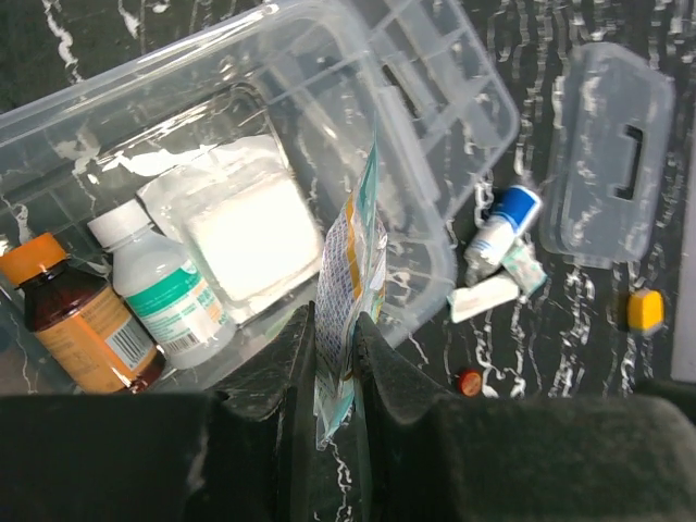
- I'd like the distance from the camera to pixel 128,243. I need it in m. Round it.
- 0.23 meters
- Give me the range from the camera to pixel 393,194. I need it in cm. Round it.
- 24 centimeters
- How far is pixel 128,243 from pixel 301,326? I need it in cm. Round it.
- 16 centimeters
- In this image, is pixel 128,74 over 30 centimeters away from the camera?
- no
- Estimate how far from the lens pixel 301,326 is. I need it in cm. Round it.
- 12 centimeters
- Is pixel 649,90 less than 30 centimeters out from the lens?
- no
